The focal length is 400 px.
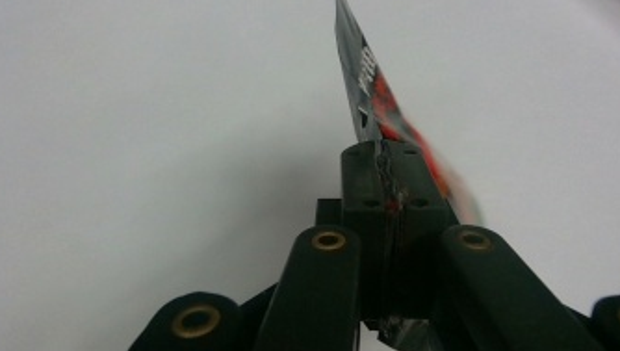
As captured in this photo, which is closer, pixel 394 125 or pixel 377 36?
pixel 394 125

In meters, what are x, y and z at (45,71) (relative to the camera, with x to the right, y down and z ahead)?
(-0.176, -0.070, 0.279)

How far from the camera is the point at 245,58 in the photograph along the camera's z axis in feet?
0.935

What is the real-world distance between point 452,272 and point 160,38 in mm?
285

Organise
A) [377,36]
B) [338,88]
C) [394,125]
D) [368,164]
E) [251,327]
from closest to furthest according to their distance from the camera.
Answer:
[251,327]
[368,164]
[394,125]
[338,88]
[377,36]

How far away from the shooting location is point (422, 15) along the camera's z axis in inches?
12.06

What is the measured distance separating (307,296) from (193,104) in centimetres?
22.8

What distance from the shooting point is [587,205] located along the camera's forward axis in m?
0.235

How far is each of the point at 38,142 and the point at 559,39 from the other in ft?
1.218

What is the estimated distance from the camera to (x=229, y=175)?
0.245 metres

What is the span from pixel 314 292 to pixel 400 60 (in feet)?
0.833

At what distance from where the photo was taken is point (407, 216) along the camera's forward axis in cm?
8.0

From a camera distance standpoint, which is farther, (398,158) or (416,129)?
(416,129)

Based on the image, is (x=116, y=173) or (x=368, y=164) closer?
(x=368, y=164)

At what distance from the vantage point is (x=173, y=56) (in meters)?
0.286

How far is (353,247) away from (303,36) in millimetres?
252

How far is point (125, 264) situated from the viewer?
222 millimetres

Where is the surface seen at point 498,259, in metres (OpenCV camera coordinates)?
(0.032, 0.014, 0.067)

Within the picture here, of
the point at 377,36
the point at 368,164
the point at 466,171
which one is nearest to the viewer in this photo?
the point at 368,164

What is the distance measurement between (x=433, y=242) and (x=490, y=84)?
234 millimetres

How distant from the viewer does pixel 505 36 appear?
297 millimetres

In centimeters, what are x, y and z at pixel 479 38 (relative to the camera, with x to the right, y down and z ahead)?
(13.0, -10.5, 29.6)

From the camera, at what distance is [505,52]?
0.289m
